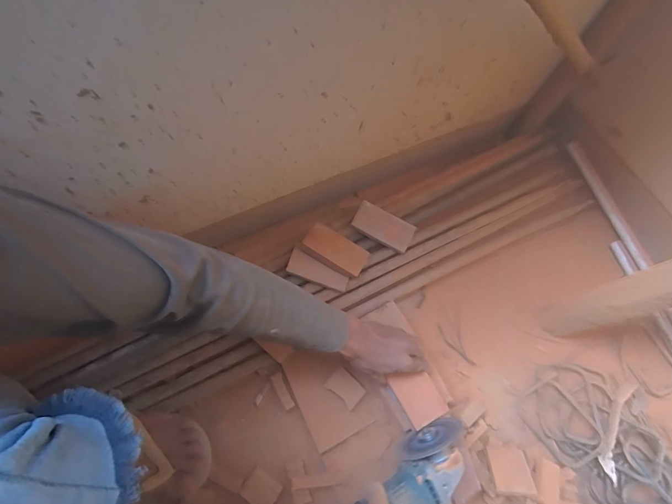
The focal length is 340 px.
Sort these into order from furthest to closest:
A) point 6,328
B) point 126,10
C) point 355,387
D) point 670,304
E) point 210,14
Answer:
1. point 355,387
2. point 670,304
3. point 210,14
4. point 126,10
5. point 6,328

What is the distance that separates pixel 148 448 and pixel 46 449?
367 millimetres

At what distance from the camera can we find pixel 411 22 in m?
0.40

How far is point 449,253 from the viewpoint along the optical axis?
684 millimetres

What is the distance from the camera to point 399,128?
595mm

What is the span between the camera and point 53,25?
249mm

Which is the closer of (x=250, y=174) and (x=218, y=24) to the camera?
(x=218, y=24)

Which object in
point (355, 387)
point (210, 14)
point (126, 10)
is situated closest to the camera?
point (126, 10)

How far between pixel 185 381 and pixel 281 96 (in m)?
0.48

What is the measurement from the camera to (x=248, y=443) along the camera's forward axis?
0.57 metres

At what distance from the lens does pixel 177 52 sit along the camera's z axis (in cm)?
30.5

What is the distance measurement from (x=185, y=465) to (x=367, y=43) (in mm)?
647

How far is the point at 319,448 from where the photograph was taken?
561 mm

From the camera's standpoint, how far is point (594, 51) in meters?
0.62

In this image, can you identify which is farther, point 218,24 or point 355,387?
point 355,387

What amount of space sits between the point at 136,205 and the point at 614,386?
860mm

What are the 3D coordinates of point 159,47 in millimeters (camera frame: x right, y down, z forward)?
(-155, -179, 295)

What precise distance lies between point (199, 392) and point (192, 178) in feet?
1.18

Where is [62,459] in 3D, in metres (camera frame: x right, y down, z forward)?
(-0.165, 0.126, 0.203)

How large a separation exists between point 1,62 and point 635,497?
943 mm

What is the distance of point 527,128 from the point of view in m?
0.79

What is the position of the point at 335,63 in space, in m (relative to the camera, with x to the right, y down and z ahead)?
(0.000, -0.230, 0.409)

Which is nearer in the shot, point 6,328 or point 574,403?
point 6,328
